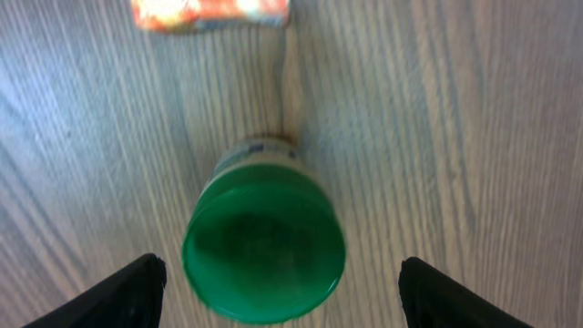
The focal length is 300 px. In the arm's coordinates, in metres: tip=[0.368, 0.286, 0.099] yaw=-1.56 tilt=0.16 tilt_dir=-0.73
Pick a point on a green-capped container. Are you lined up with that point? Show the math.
Green-capped container: pixel (264, 251)
Where the gripper would land: (283, 238)
Error right in the picture: about -0.007 m
Error up in the picture: about -0.005 m
Picture right, in the arm's axes = (cos(yaw), sin(yaw)) = (cos(-1.56), sin(-1.56)) = (0.011, -1.000)
Picture up, in the arm's axes = (-sin(yaw), cos(yaw)) = (1.000, 0.011)
Move = error right * picture right + error up * picture up = -0.007 * (0.011, -1.000) + (-0.005) * (1.000, 0.011) = (-0.005, 0.007) m
New position = tip + move = (0.368, 0.286) + (-0.005, 0.007) = (0.363, 0.293) m
Distance to move = sqrt((-0.005)^2 + 0.007^2) = 0.009 m
Lined up (within 0.02 m)? 0.009 < 0.02, so yes
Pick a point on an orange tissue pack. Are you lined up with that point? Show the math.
Orange tissue pack: pixel (160, 15)
Where the gripper would land: (283, 238)
Error right in the picture: about -0.053 m
Error up in the picture: about 0.087 m
Picture right, in the arm's axes = (cos(yaw), sin(yaw)) = (cos(-1.56), sin(-1.56)) = (0.011, -1.000)
Picture up, in the arm's axes = (-sin(yaw), cos(yaw)) = (1.000, 0.011)
Move = error right * picture right + error up * picture up = -0.053 * (0.011, -1.000) + 0.087 * (1.000, 0.011) = (0.086, 0.054) m
New position = tip + move = (0.368, 0.286) + (0.086, 0.054) = (0.454, 0.340) m
Distance to move = sqrt(0.086^2 + 0.054^2) = 0.102 m
Lined up (within 0.02 m)? 0.102 >= 0.02, so no
